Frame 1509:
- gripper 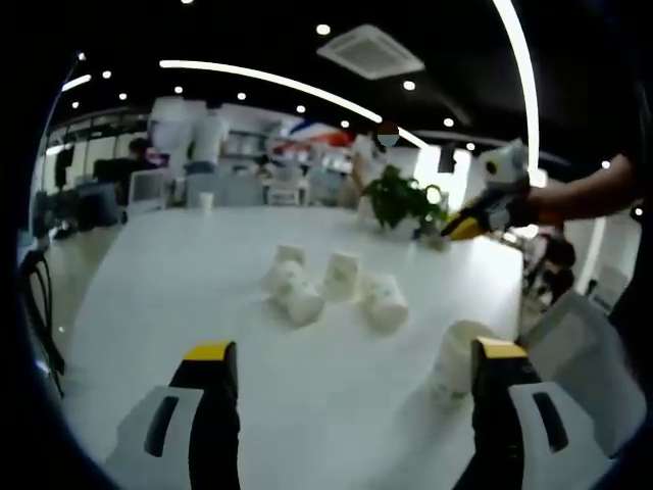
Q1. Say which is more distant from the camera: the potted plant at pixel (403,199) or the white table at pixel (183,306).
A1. the potted plant

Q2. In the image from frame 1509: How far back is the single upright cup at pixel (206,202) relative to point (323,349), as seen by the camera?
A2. 48.5 cm

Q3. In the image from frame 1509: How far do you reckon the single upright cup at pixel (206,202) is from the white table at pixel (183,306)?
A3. 66.7 cm

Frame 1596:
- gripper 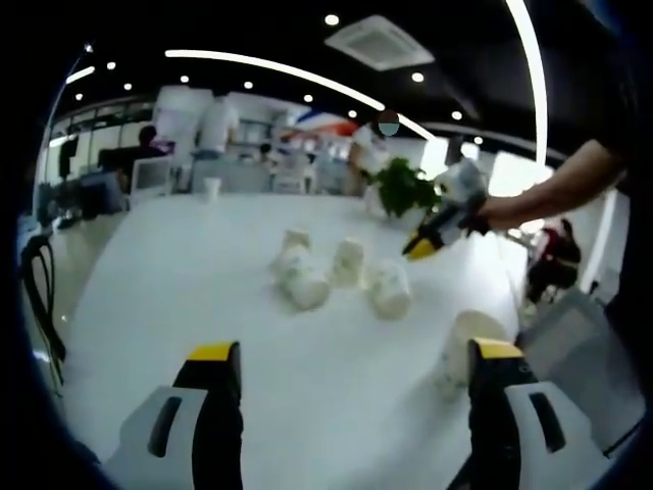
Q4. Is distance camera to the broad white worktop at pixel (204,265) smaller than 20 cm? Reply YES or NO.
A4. NO

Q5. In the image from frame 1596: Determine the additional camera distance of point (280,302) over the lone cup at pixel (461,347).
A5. 14.4 cm

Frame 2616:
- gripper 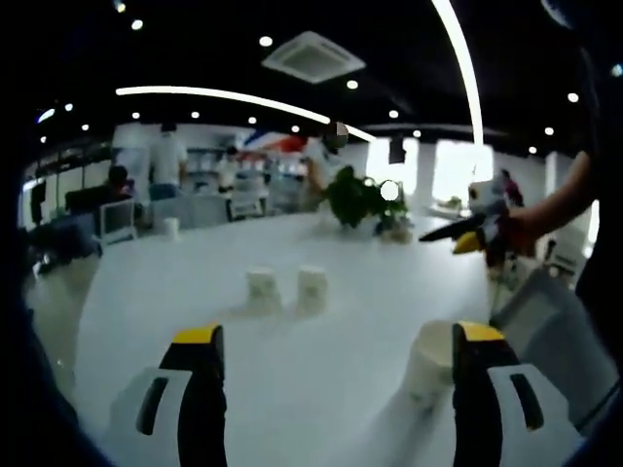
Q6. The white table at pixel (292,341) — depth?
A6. 29.8 cm

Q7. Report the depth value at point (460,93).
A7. 245.9 cm

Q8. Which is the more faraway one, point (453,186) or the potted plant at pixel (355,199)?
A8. point (453,186)

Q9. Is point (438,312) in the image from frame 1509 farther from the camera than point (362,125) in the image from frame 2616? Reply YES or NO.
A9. NO

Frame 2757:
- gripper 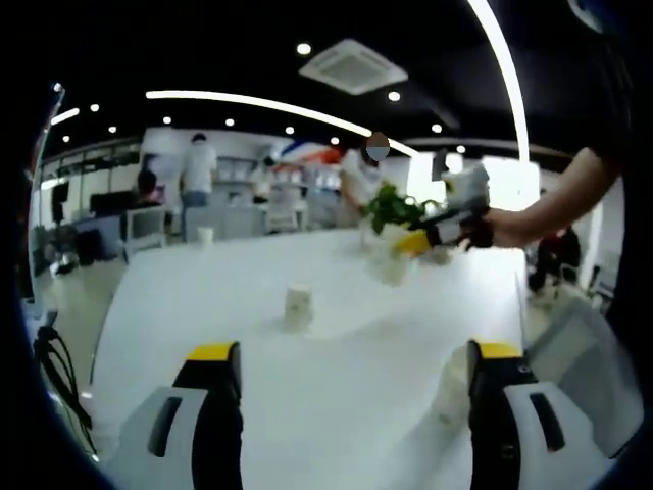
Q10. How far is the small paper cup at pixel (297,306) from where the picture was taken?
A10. 37.0 cm

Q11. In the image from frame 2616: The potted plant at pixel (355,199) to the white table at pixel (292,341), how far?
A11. 65.0 cm

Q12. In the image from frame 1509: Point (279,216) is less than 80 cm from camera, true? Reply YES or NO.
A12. NO

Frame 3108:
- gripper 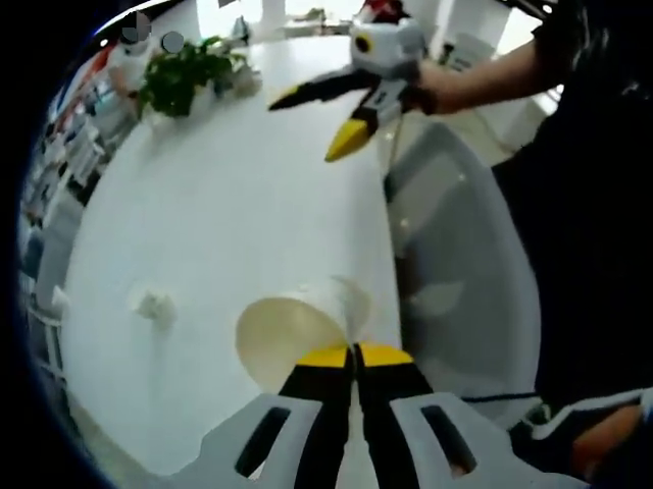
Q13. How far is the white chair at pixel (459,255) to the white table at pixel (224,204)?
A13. 41.6 cm

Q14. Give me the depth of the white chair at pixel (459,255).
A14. 27.7 cm

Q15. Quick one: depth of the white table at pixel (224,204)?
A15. 36.4 cm

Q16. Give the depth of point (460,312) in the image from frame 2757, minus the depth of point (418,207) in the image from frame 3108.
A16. 12.8 cm

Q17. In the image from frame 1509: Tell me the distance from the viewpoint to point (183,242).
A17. 47.8 cm

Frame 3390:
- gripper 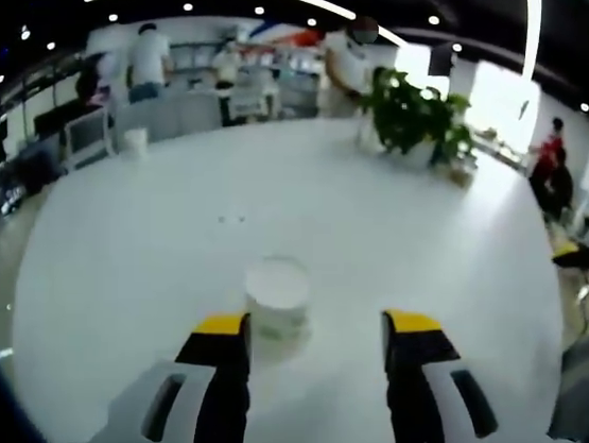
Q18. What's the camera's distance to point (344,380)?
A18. 16.7 cm

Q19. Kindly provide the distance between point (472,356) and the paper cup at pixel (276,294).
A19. 24.5 cm

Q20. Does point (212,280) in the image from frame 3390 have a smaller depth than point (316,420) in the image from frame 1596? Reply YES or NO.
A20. NO

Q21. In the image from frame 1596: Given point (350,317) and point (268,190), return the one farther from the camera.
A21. point (268,190)

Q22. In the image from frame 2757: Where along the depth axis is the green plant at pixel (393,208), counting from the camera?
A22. 83.3 cm

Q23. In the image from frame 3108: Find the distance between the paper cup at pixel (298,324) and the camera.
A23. 9.6 cm

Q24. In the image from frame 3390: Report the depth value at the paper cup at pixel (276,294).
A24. 15.5 cm

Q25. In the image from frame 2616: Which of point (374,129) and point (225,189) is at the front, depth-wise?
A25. point (225,189)

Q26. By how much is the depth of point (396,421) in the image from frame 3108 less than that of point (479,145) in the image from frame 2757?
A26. 382.5 cm

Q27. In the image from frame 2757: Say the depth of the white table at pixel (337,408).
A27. 22.2 cm

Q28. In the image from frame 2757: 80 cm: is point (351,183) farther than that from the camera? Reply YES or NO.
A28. YES

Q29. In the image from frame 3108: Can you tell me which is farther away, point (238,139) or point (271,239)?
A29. point (238,139)

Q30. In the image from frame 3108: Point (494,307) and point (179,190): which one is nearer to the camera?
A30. point (494,307)

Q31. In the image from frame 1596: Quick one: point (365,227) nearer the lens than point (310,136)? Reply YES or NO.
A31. YES

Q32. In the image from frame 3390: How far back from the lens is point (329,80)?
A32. 120.1 cm

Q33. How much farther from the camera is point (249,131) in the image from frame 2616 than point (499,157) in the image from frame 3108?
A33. 283.6 cm

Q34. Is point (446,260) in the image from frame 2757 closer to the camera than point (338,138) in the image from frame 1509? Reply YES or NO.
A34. YES

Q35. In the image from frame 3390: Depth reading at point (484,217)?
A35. 43.5 cm

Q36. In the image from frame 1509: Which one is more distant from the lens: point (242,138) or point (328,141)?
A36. point (328,141)

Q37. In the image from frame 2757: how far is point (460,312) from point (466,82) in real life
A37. 328.6 cm

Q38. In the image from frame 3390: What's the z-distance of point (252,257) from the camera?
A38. 29.2 cm

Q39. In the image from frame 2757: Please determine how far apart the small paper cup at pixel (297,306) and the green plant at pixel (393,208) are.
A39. 59.8 cm

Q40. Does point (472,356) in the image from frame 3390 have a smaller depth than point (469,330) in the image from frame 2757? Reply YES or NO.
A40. YES

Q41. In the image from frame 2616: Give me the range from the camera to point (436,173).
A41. 463.0 cm

